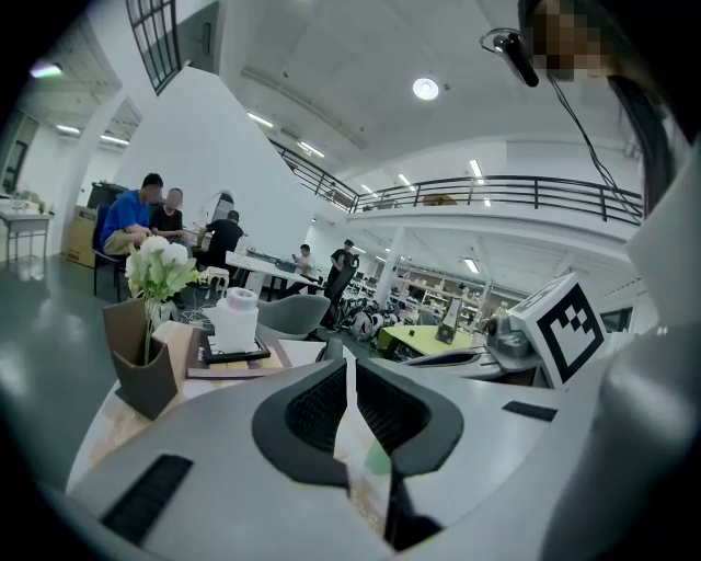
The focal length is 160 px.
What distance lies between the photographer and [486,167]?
338.2 cm

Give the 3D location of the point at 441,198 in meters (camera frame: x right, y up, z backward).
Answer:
(2.160, 1.917, -3.429)

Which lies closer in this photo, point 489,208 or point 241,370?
point 241,370

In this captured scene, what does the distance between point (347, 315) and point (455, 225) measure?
2.673 metres

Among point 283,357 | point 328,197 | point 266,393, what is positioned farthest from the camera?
point 328,197

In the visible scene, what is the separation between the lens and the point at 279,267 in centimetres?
152.9

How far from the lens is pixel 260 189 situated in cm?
250.2

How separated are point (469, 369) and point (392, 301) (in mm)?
3749

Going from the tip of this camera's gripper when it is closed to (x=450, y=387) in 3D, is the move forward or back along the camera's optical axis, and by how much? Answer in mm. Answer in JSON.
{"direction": "back", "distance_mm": 48}

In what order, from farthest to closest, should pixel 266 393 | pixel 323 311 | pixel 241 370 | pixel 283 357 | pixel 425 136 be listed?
1. pixel 425 136
2. pixel 323 311
3. pixel 283 357
4. pixel 241 370
5. pixel 266 393

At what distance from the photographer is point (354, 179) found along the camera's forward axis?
527.6 centimetres

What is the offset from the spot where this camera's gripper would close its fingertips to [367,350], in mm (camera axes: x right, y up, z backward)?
(215, -931, -2065)

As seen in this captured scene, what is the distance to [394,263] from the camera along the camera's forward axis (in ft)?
11.966

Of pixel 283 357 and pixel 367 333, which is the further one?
pixel 367 333

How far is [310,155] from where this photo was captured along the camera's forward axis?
457.1cm

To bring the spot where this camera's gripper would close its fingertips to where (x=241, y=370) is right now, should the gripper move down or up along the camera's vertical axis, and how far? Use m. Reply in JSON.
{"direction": "down", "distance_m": 0.142}

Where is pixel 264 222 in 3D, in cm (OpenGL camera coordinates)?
(-157.3, 102.0, -271.4)

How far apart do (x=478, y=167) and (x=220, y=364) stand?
6061 mm

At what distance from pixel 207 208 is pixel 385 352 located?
310.2 centimetres

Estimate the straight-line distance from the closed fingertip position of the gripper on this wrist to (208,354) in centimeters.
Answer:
35.4

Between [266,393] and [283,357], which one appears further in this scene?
[283,357]

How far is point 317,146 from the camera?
14.613 feet

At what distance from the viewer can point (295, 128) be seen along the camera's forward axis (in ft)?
12.682

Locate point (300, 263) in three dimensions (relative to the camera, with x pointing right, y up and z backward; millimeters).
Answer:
(-926, 286, -2938)

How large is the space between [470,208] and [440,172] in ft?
7.713

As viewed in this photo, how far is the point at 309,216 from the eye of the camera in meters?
3.326

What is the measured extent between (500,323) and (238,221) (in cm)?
280.1
